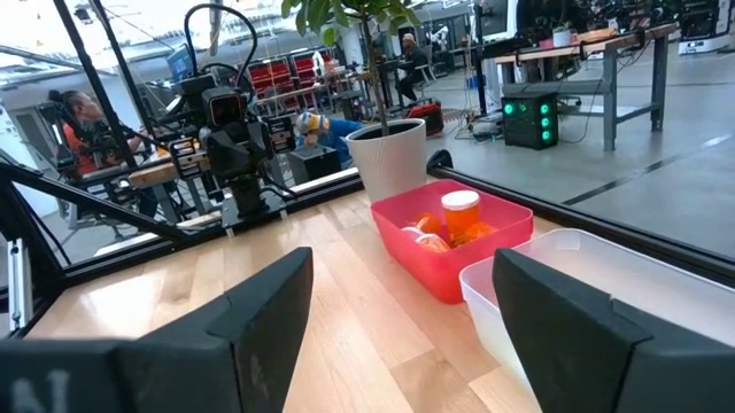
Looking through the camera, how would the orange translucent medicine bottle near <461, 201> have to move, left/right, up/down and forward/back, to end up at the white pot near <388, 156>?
85 millimetres to the left, 71 millimetres up, 109 millimetres forward
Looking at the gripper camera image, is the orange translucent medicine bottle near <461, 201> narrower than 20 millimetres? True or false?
false
